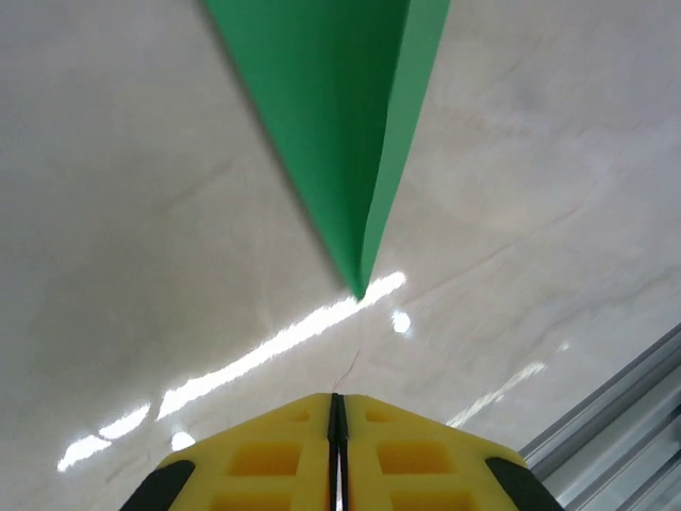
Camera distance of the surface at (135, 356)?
11.7 centimetres.

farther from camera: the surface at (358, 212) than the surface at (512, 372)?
No.

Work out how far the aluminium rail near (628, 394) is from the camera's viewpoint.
21.6 centimetres.

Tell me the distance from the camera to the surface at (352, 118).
13.2 centimetres.

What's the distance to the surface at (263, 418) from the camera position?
7.6 centimetres.

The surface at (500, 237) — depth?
16.5 centimetres.

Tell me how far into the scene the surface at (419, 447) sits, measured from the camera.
6.9 centimetres.

